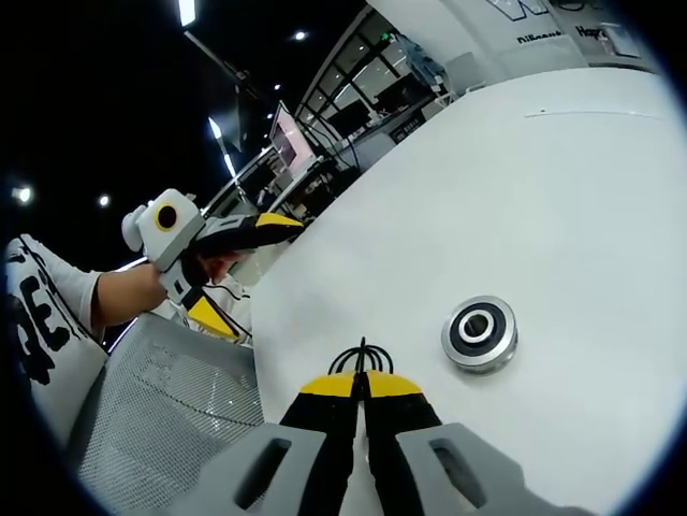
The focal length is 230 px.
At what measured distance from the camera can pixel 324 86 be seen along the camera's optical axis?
10.961 ft

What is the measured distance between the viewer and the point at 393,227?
28.7 cm

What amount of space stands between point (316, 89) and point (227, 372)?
4.89 m

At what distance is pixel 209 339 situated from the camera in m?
0.28

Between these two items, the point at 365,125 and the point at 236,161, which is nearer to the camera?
the point at 365,125

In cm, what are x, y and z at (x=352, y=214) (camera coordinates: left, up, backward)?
(0.2, 9.7, -43.1)

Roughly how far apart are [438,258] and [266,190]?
3557 mm

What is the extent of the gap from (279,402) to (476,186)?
312 millimetres

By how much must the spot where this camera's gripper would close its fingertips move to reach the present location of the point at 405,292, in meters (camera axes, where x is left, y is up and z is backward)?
(-0.040, 0.038, -0.063)

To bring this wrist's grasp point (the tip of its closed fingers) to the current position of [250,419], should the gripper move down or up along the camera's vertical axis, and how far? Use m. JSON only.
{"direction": "down", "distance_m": 0.157}

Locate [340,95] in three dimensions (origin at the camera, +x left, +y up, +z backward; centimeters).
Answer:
(23.8, 313.3, -335.5)

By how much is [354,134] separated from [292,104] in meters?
2.76

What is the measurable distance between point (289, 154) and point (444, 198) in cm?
71.6

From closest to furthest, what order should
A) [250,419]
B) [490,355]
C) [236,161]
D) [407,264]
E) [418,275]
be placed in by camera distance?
[490,355], [418,275], [407,264], [250,419], [236,161]

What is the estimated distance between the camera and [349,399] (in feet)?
0.25

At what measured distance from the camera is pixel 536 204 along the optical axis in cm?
14.4

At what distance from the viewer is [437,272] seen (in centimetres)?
17.9

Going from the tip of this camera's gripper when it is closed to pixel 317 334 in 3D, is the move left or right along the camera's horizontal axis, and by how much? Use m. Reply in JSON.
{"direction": "left", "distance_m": 0.042}

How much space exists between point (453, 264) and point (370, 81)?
3.93 m

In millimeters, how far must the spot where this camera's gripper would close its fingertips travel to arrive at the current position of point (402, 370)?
31

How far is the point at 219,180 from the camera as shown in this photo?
13.727 ft

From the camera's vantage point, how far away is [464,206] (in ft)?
0.70

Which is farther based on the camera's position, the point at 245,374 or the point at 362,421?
the point at 245,374

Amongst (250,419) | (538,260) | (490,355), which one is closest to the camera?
(490,355)

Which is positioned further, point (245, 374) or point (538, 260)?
point (245, 374)

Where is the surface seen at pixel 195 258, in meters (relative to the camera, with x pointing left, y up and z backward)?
(0.183, 0.007, -0.218)

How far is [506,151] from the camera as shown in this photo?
228 mm
